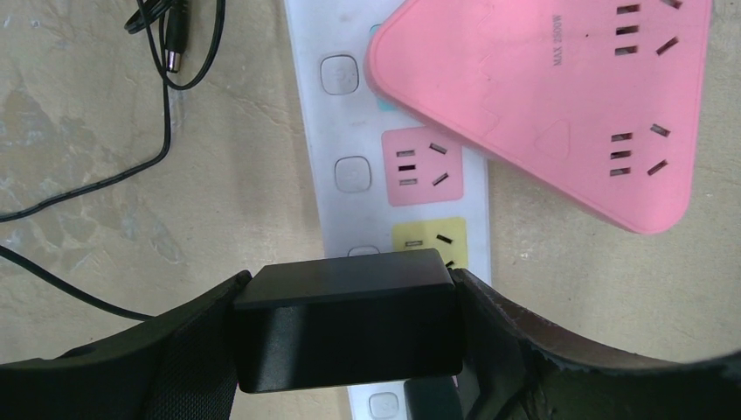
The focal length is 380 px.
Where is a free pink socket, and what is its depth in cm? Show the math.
Pixel: (557, 80)
Edges: (369, 82), (697, 119)
Span in pixels = √((697 - 369)² + (119 - 82)²) = 330 px
Real span ≈ 11.8 cm
Distance from the camera = focal length × real span / span in pixels = 380 × 11.8 / 330 = 13.6 cm
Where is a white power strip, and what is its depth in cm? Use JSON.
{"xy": [399, 181], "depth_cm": 16.8}
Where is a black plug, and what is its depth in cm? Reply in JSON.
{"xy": [181, 25], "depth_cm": 17.3}
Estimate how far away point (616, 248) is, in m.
0.207
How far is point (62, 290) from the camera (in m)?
0.217
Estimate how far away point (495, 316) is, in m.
0.094
